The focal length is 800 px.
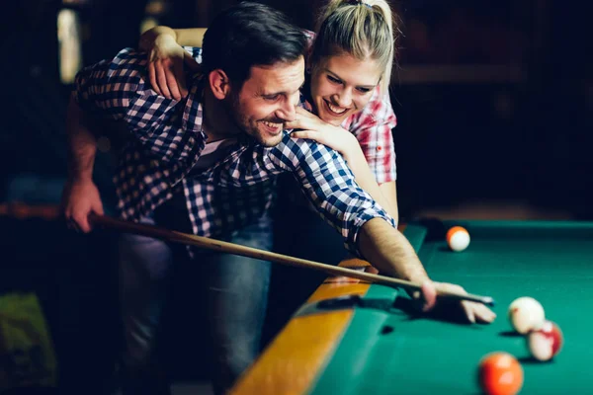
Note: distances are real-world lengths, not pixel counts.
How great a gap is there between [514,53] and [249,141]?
5918 mm

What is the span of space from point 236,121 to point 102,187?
2.37 metres

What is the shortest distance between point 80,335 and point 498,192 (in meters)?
4.46

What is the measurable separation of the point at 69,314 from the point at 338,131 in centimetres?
159

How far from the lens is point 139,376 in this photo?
8.30 feet

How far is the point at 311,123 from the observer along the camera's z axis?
7.32 ft

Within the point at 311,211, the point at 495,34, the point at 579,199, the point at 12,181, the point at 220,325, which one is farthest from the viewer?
the point at 495,34

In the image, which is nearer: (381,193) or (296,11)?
(381,193)

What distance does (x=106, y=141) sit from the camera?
16.3 ft

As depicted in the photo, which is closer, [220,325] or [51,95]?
[220,325]

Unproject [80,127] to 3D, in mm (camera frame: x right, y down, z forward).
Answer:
(-685, -221, 2545)

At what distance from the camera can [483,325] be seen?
1.69m

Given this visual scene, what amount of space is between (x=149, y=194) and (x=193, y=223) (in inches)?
6.5

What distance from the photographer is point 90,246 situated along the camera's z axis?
10.8 ft

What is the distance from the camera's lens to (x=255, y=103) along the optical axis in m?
2.13

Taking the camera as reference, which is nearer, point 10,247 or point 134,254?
point 134,254

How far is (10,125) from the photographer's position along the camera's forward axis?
4758 millimetres

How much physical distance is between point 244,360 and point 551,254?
3.17 feet

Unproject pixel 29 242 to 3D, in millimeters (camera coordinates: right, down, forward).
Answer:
(-1104, 186, 3314)

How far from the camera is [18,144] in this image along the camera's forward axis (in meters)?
4.81

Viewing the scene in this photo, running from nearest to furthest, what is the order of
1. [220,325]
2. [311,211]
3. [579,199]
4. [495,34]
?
[220,325] → [311,211] → [579,199] → [495,34]

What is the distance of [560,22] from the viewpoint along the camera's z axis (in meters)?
7.36

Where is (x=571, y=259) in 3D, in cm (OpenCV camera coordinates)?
(80, 18, 232)
